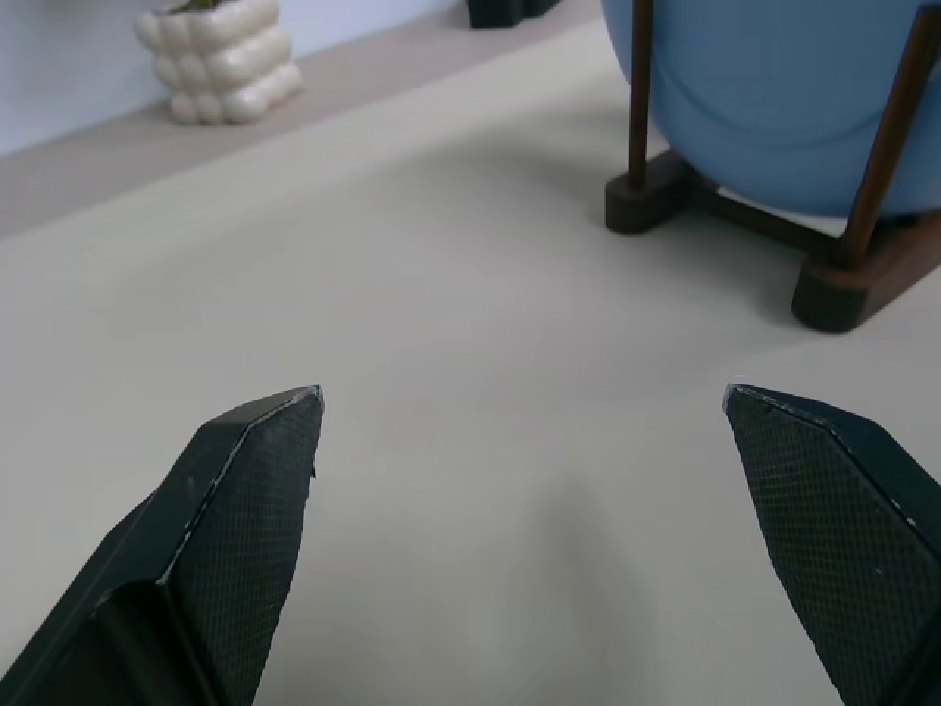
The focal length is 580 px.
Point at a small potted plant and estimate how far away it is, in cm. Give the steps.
Pixel: (227, 66)
Opposite edges: (159, 79), (290, 40)
Apparent size = sqrt((290 - 159)^2 + (79 - 40)^2) = 137 px
Physical size: about 10.9 cm
Depth = focal length * physical size / apparent size = 580 * 10.9 / 137 = 46.1 cm
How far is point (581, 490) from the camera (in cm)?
15.2
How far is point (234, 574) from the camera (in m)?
0.067
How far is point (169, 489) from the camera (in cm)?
6.5
